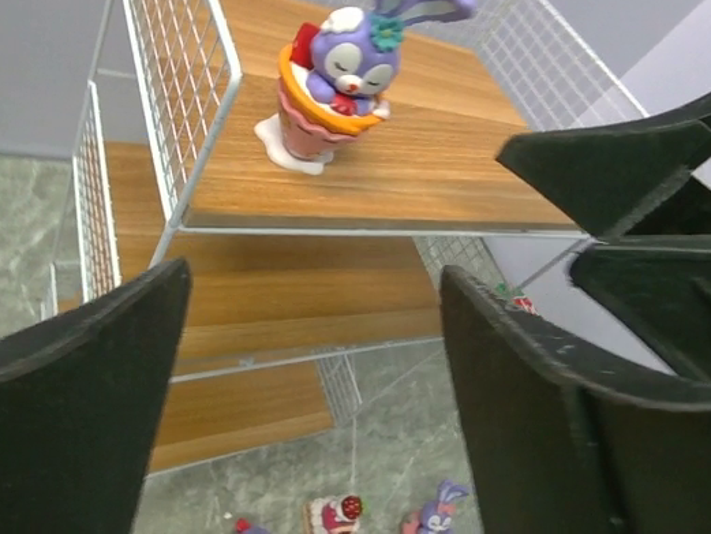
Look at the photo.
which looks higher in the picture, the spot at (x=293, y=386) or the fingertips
In the picture, the fingertips appear higher than the spot at (x=293, y=386).
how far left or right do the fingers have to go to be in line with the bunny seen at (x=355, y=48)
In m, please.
Best guess: 0.013 m right.
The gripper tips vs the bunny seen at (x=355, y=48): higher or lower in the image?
The gripper tips are lower in the image.
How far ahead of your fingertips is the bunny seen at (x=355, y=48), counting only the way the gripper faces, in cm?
About 9.4 cm along the axis.
